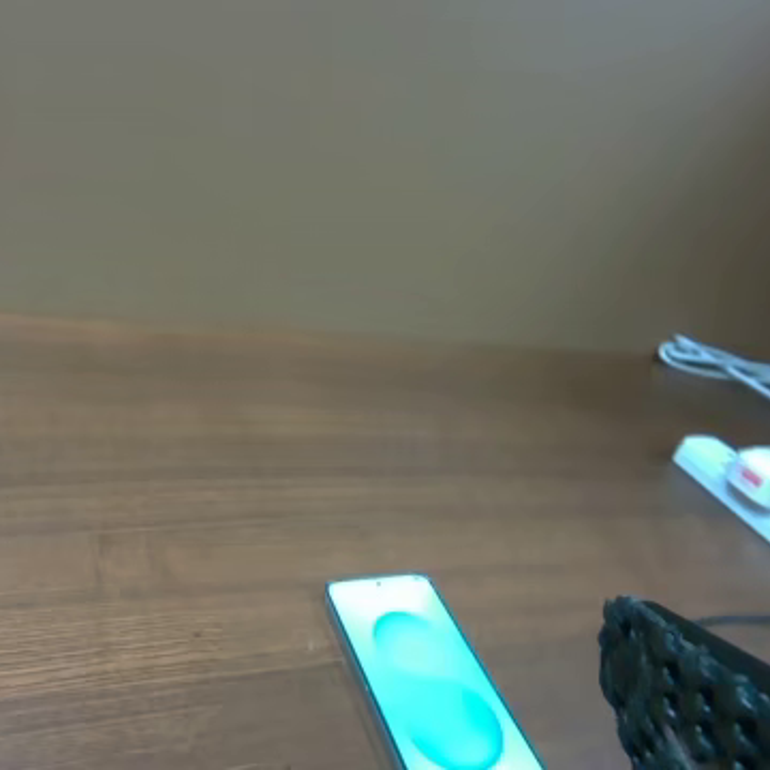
The lateral correction needed for the phone at (450,726) is to the right.
The forward distance from the fingertips along the gripper's axis to the phone at (450,726) is 0.158 m.
The vertical component of the phone at (450,726)'s offset from the gripper axis, in the wrist image, is 0.223 m down.
